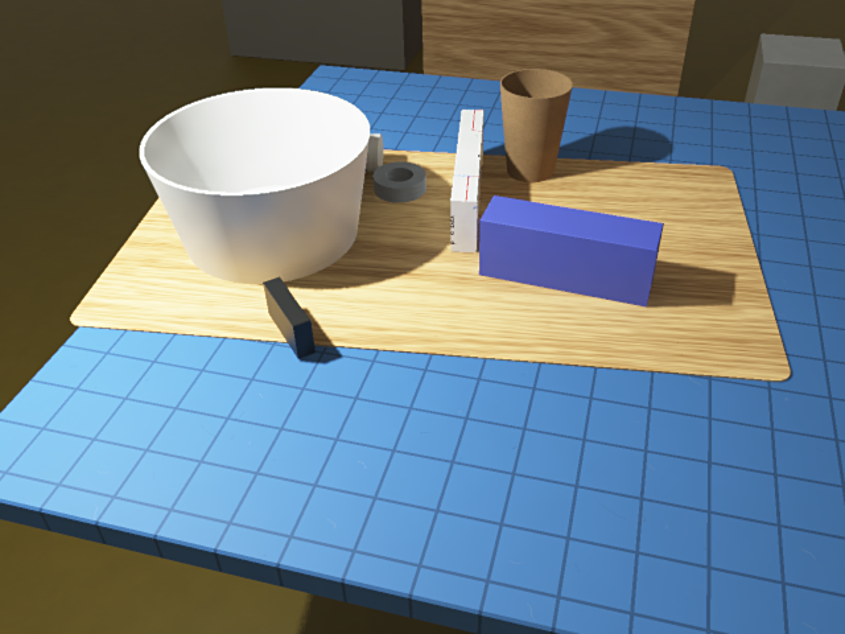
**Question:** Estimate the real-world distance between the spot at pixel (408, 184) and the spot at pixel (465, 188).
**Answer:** ~114 millimetres

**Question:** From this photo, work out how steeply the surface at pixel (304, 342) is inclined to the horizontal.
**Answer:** ~90°

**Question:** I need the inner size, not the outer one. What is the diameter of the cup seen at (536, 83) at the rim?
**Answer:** ~77 millimetres

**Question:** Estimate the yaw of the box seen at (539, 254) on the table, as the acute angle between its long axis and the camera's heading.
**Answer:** ~69°

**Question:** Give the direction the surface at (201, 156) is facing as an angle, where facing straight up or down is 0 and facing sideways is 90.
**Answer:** ~80°

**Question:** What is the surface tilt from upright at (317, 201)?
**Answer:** ~10°

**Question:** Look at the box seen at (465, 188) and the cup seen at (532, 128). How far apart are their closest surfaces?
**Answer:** ~23 millimetres

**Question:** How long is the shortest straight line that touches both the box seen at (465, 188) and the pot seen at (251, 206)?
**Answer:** ~91 millimetres

